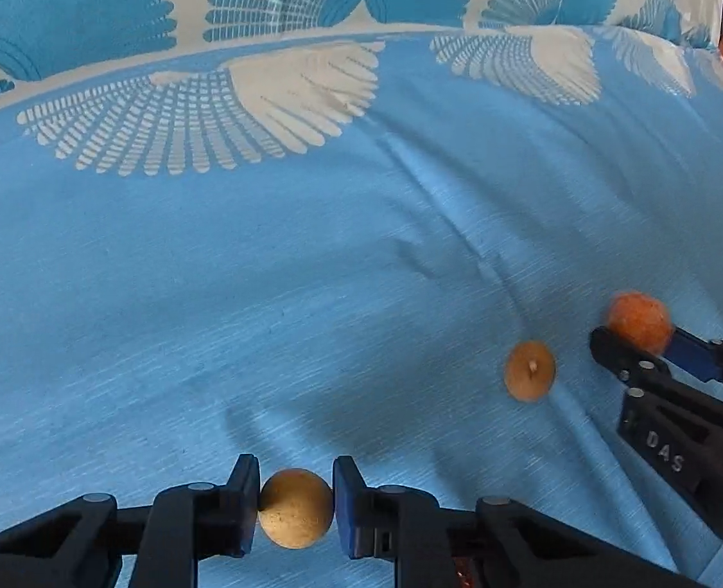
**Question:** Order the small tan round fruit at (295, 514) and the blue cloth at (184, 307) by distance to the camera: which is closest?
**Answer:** the small tan round fruit

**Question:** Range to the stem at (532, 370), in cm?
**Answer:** 19.8 cm

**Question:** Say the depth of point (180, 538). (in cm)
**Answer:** 7.1 cm

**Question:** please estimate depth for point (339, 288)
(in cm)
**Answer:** 21.9 cm

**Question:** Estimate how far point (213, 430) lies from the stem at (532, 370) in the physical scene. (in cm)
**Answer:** 13.6 cm

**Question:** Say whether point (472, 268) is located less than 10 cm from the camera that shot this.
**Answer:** no

